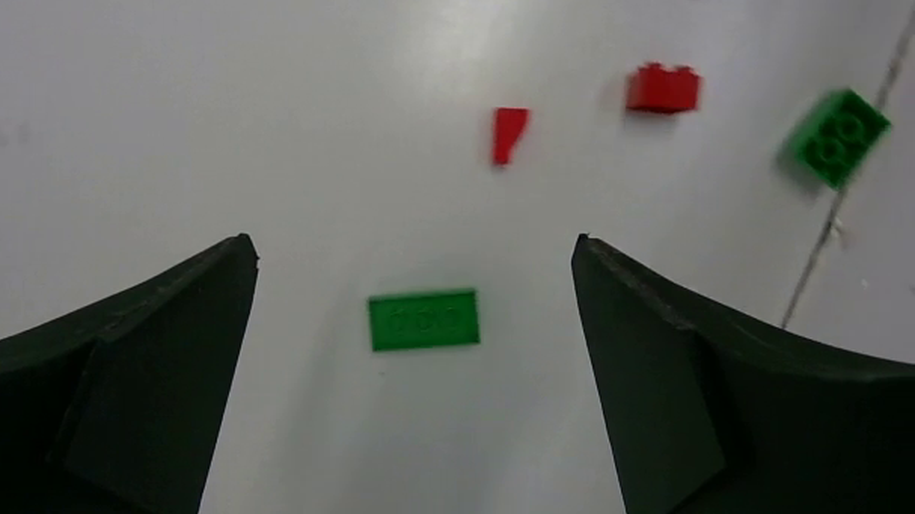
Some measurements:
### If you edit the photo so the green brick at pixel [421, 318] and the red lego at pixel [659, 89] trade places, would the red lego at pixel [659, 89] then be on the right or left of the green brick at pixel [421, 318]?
left

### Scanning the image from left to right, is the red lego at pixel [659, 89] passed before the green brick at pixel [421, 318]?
no

